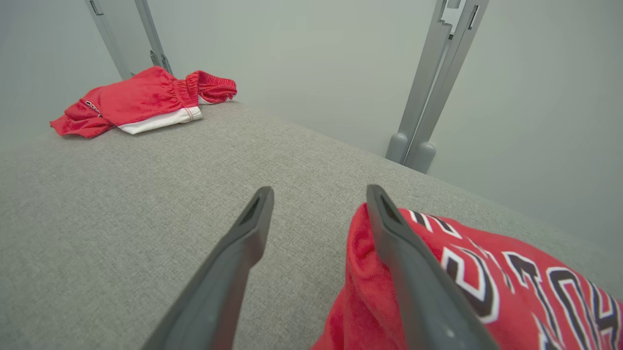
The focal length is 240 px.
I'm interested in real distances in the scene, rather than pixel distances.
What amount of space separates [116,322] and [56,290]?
6.0cm

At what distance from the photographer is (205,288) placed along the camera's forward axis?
6.3 cm

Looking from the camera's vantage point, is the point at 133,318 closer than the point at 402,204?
Yes

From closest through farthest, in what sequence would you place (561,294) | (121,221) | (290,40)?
(561,294)
(121,221)
(290,40)

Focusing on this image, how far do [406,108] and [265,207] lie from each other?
0.506 m

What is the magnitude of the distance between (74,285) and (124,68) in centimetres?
78.6

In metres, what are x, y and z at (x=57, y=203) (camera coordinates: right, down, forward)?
(-0.245, 0.028, 0.219)

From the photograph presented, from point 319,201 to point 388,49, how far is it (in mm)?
402

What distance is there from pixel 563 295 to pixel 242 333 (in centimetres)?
18.1

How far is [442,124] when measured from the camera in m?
0.497

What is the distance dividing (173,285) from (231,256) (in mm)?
129

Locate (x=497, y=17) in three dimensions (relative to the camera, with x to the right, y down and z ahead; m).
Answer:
(0.290, -0.245, 0.357)

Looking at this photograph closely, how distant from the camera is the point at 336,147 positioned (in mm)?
310

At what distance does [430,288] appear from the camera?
0.062 meters

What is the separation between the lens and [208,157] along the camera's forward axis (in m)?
0.270

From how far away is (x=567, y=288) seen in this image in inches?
4.82

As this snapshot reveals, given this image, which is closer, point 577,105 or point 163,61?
point 577,105

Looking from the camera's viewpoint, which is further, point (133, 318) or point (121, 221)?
point (121, 221)

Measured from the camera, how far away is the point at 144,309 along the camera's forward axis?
6.07 inches

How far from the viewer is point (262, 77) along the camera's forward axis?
721 mm

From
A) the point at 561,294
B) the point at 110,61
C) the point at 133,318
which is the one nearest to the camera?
the point at 561,294

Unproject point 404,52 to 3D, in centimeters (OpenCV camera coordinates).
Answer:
(18.2, -23.9, 46.3)

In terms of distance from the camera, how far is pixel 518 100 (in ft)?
1.313
